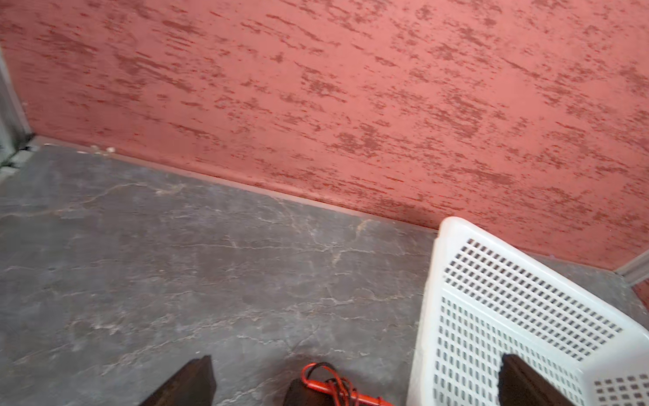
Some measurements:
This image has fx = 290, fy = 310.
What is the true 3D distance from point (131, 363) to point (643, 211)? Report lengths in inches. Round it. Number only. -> 34
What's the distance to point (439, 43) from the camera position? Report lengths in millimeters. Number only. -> 328
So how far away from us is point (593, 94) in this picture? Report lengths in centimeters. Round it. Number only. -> 36
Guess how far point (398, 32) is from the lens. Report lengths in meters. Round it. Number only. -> 0.32
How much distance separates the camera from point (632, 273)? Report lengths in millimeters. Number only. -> 648
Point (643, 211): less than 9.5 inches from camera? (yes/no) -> No.
